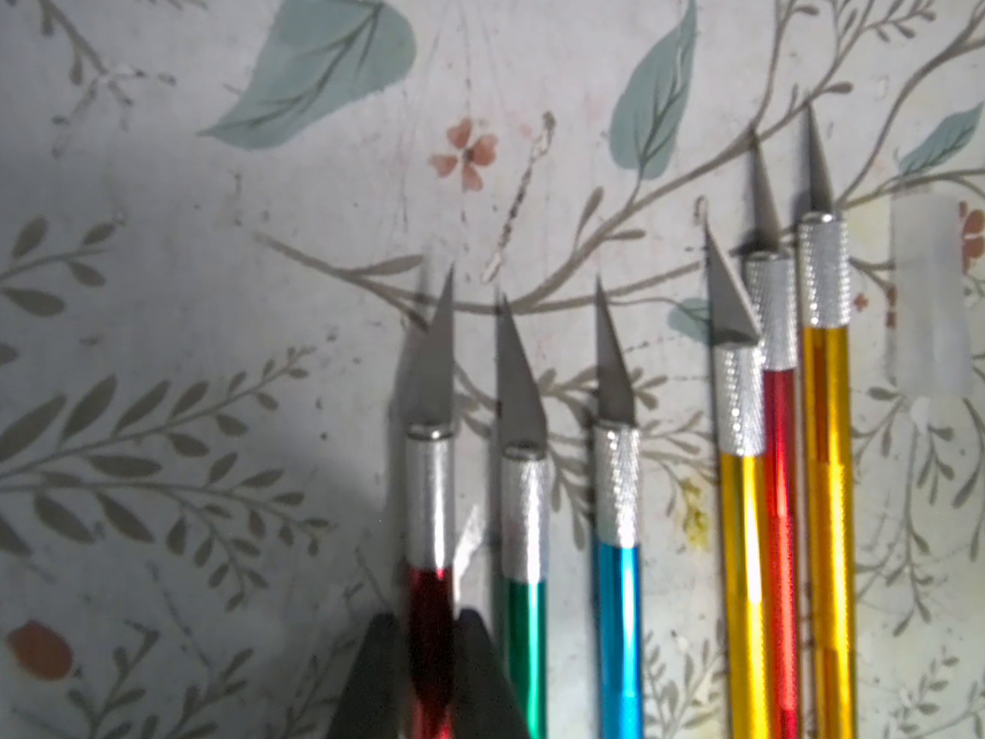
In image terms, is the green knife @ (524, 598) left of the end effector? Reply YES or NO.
NO
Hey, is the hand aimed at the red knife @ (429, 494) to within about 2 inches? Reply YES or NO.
YES
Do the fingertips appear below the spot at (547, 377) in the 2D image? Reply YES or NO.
YES
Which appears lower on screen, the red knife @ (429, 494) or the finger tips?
the finger tips
